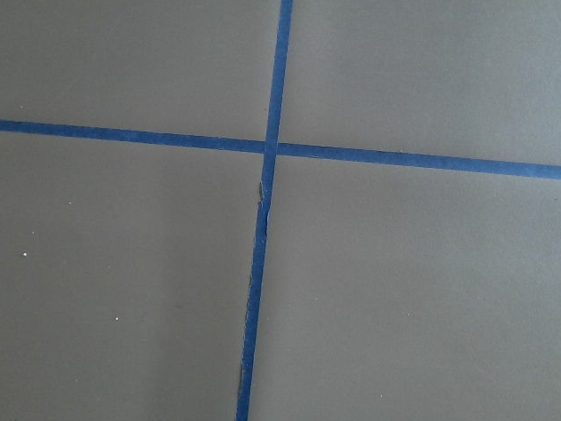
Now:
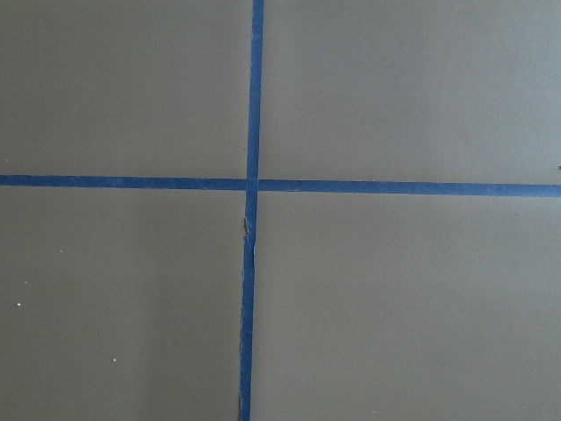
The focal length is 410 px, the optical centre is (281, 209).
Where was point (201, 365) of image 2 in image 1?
[204, 331]
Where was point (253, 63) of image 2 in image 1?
[281, 17]
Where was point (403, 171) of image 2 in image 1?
[435, 144]
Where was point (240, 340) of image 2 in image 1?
[247, 309]
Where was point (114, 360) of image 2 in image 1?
[117, 319]
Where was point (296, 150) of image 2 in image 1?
[320, 114]
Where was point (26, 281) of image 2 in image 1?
[33, 232]
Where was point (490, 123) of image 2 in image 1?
[536, 98]
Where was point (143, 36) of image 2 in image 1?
out of view
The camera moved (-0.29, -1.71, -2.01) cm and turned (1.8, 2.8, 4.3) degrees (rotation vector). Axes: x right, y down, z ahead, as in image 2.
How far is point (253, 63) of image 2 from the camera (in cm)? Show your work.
Match in image 1: (281, 17)
Lens distortion: small
With the camera's turn undone = (281, 17) rotated by (-1.8, -2.8, -4.3) degrees = (247, 33)
Parallax in y = 33 - 63 = -30 px
Pixels from centre = 33 - 209 = -176 px
Depth = (focal length · move down - pixels from centre · move ahead) / parallax = (410 · (-1.71) - (-176) · (-2.01)) / (-30) = (-701.1 - 353.76) / (-30) = -1054.86 / (-30) = 35.2 cm
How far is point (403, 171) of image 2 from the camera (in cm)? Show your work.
Match in image 1: (435, 144)
Lens distortion: small
With the camera's turn undone = (435, 144) rotated by (-1.8, -2.8, -4.3) degrees = (407, 148)
Parallax in y = 148 - 171 = -23 px
Pixels from centre = 148 - 209 = -61 px
Depth = (focal length · move down - pixels from centre · move ahead) / parallax = (410 · (-1.71) - (-61) · (-2.01)) / (-23) = (-701.1 - 122.61) / (-23) = -823.71 / (-23) = 35.8 cm
